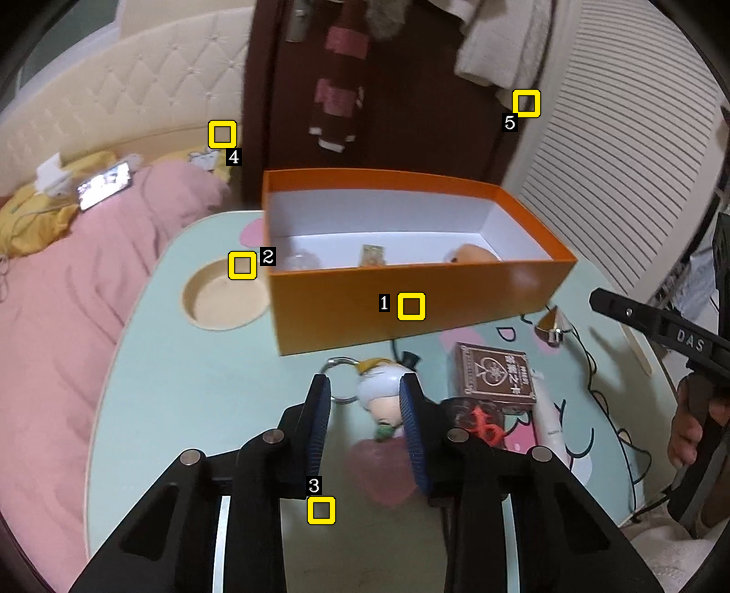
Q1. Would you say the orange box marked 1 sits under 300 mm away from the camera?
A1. Yes

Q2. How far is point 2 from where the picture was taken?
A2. Approx. 218 mm

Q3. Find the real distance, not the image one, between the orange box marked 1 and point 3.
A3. Approx. 120 mm

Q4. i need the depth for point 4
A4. Approx. 556 mm

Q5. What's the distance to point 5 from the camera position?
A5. Approx. 556 mm

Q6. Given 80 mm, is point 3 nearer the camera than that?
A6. No

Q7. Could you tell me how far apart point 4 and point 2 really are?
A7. Approx. 599 mm

